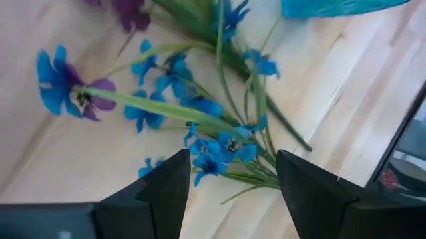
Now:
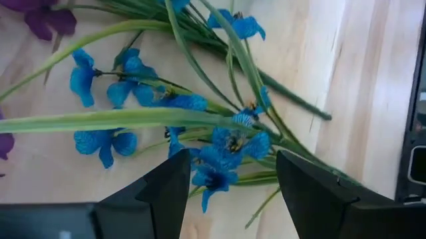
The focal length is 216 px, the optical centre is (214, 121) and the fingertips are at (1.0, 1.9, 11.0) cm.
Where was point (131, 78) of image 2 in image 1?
[174, 74]
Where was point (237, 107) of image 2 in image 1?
[243, 120]
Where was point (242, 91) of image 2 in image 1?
[250, 109]
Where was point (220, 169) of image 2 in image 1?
[216, 160]
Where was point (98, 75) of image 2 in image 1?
[153, 66]
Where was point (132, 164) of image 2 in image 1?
[155, 136]
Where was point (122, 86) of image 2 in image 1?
[167, 79]
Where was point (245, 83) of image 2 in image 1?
[253, 104]
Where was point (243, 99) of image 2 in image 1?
[249, 115]
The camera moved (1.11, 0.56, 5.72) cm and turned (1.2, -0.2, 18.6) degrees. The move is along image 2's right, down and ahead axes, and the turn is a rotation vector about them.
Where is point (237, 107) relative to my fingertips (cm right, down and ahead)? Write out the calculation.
Match in image 1: (243, 120)
Lens distortion: small
Without the rotation = (243, 120) rotated by (-1.2, 0.2, -18.6) degrees = (243, 115)
Shift in y = 115 − 107 = 8 px, too small to triangulate
Depth by eye ≈ 19.9 cm
Right of the camera = (x − centre x) × depth / focal length = (237 − 214) × 19.9 / 216 = 2.1 cm
Down from the camera = (y − centre y) × depth / focal length = (107 − 121) × 19.9 / 216 = -1.3 cm
From the fingertips = (right, down, depth) − fingertips = (2.1, -1.3, 19.9) − (1.0, 1.9, 11.0) = (1.1, -3.2, 8.9) cm
Is that point where the fingertips would close? no
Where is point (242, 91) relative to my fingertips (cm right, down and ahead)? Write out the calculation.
Match in image 1: (250, 109)
Lens distortion: small
Without the rotation = (250, 109) rotated by (-1.2, 0.2, -18.6) degrees = (246, 102)
Shift in y = 102 − 91 = 11 px
Pixels from centre = 102 − 121 = -19 px
Depth = (focal length × move down − pixels from centre × move ahead) / shift = (216 × 0.56 − (-19) × 5.72) / 11 = (120.96 − (-108.68)) / 11 = 229.64 / 11 = 20.9 cm
Right of the camera = (x − centre x) × depth / focal length = (242 − 214) × 20.9 / 216 = 2.7 cm
Down from the camera = (y − centre y) × depth / focal length = (91 − 121) × 20.9 / 216 = -2.9 cm
From the fingertips = (right, down, depth) − fingertips = (2.7, -2.9, 20.9) − (1.0, 1.9, 11.0) = (1.7, -4.8, 9.9) cm
Is that point where the fingertips would close? no
